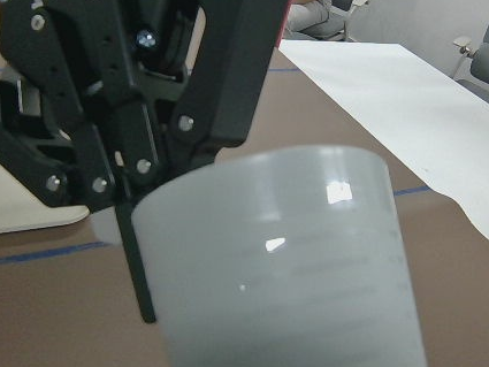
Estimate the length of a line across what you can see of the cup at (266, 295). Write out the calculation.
True size ~ 6.7 cm
Endpoints: (158, 317), (406, 268)
Size in pixels = sqrt((406 - 158)**2 + (317 - 268)**2) = 253 px
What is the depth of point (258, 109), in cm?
92.0
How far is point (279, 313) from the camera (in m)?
0.123
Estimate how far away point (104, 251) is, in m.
0.563
